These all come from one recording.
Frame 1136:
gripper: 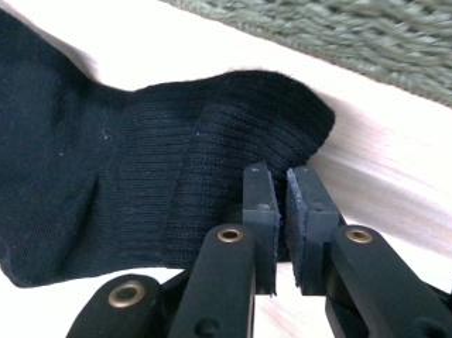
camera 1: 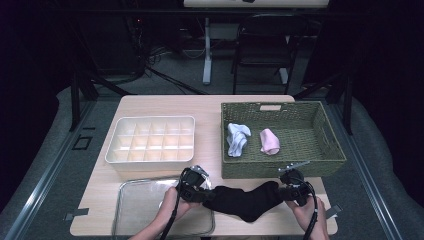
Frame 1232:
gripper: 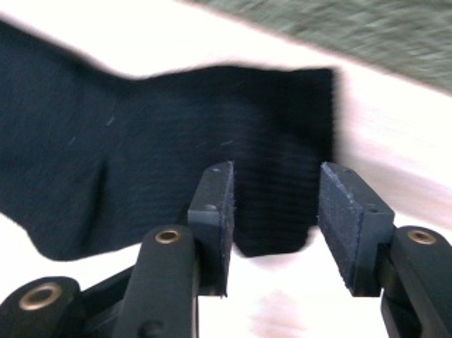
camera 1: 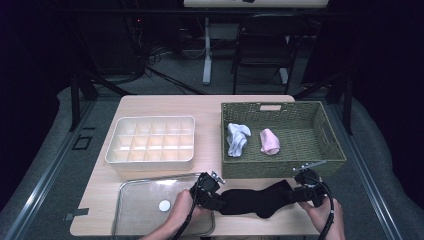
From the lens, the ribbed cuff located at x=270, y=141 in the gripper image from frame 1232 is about 13 cm away.
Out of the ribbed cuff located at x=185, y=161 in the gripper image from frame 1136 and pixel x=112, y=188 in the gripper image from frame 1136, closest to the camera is the ribbed cuff located at x=185, y=161 in the gripper image from frame 1136.
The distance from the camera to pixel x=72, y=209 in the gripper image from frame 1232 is 15 cm.
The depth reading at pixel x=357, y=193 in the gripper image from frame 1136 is 13 cm.
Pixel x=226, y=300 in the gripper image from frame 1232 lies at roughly 15 cm from the camera.
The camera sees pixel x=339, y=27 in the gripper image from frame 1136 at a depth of 11 cm.
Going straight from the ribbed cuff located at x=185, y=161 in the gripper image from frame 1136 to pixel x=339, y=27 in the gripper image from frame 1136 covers 7 cm.
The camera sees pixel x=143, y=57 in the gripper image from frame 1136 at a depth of 15 cm.
